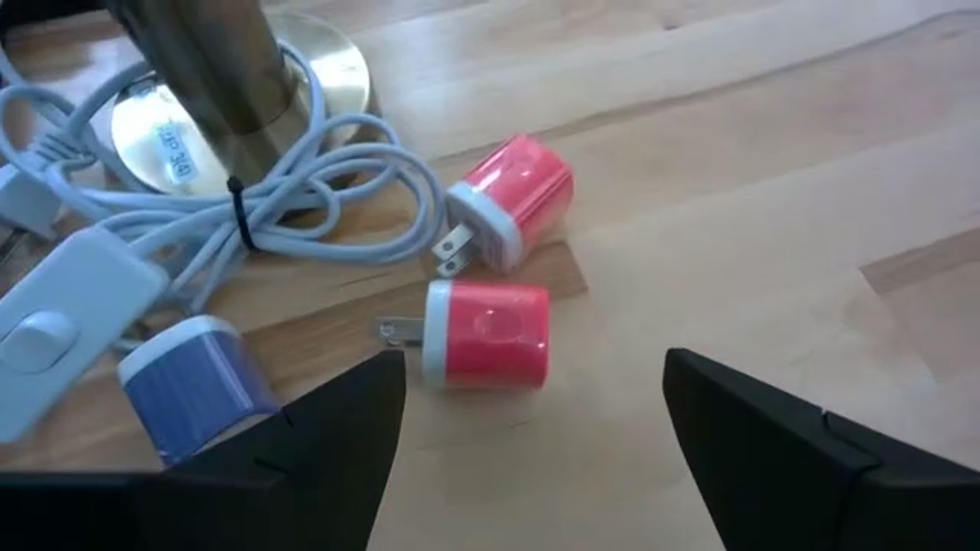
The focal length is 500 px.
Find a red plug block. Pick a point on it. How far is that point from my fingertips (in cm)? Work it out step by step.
Where the fingertips would meet: pixel (540, 366), depth ~ 11.0 cm
Red plug block: pixel (490, 329), depth ~ 13.6 cm
Forward = object depth - fingertip depth = 13.6 - 11.0 = 2.6 cm
Right of the fingertips ~ -1.1 cm
Down from the fingertips ~ -0.5 cm
Distance = sqrt(forward**2 + right**2 + down**2) = sqrt(2.6**2 + (-1.1)**2 + (-0.5)**2) = 2.9 cm
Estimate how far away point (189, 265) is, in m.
0.154
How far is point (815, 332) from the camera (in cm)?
16.7
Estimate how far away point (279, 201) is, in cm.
15.7
